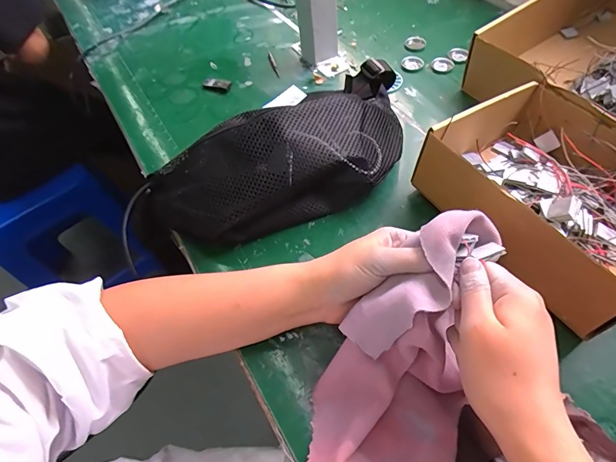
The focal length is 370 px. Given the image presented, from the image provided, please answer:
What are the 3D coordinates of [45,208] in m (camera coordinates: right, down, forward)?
(-0.608, -0.052, 0.890)

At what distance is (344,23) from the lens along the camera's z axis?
2.041ft

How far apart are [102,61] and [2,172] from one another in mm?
468

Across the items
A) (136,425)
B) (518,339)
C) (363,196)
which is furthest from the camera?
(136,425)

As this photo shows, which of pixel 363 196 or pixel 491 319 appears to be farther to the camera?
pixel 363 196

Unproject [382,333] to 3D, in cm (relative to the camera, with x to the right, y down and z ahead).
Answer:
(5.1, 7.0, 24.9)

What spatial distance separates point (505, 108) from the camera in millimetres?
377

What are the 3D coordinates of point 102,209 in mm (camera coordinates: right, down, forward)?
(-546, -59, 1013)

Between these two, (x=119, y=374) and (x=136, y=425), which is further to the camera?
(x=136, y=425)

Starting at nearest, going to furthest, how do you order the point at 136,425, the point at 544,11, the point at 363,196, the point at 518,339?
the point at 518,339 → the point at 363,196 → the point at 544,11 → the point at 136,425

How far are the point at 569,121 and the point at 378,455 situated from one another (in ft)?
1.211

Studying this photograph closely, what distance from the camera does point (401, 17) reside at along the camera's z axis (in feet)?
2.019

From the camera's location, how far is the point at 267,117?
34.3 centimetres

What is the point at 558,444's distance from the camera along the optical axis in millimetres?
170

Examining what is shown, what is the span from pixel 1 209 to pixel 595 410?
109.9 centimetres

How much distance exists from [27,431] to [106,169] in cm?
93.5

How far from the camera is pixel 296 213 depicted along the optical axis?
1.220 ft

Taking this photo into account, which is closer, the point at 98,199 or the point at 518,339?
the point at 518,339

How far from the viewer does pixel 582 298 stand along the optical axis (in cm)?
27.6

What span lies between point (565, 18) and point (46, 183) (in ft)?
3.565

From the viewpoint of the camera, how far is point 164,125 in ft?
1.610

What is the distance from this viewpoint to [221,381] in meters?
0.614

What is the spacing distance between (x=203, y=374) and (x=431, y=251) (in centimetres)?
48.6
